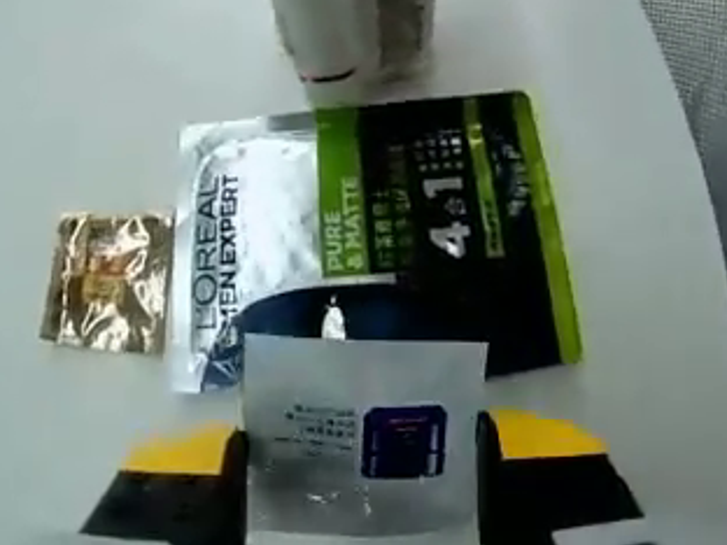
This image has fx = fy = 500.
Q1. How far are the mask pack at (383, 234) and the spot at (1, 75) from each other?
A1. about 271 millimetres

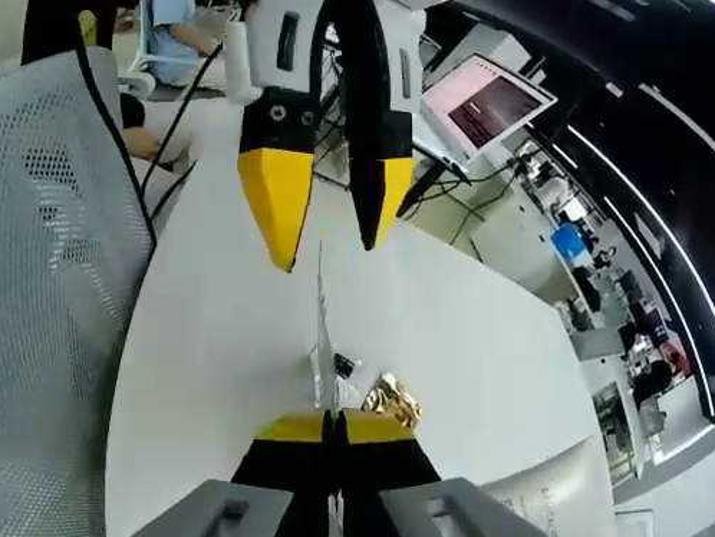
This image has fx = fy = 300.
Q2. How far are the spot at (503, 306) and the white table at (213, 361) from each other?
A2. about 581 millimetres

